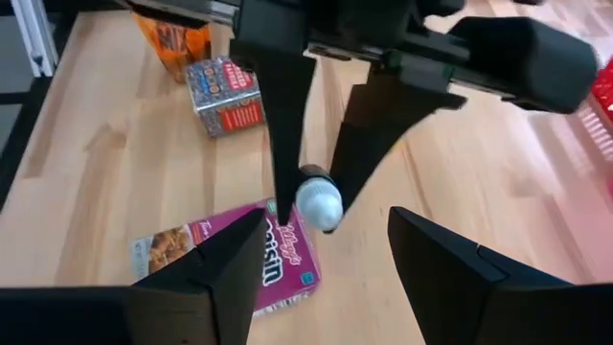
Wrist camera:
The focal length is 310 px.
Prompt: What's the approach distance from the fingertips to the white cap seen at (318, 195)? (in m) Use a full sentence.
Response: Looking down the gripper's axis, the fingertips are behind the white cap seen at (318, 195) by 0.010 meters.

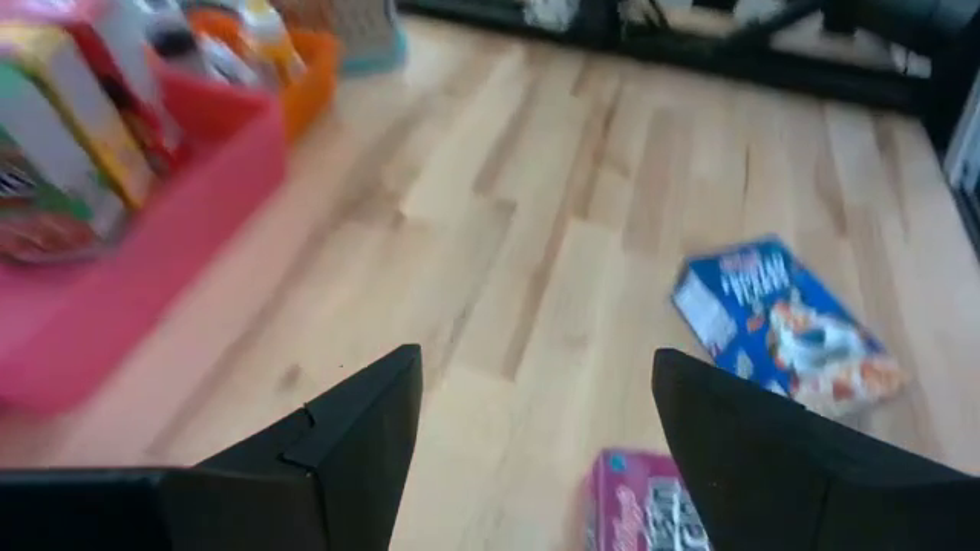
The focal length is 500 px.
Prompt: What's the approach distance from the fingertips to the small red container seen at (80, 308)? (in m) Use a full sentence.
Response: Looking down the gripper's axis, the fingertips are behind the small red container seen at (80, 308) by 0.137 meters.

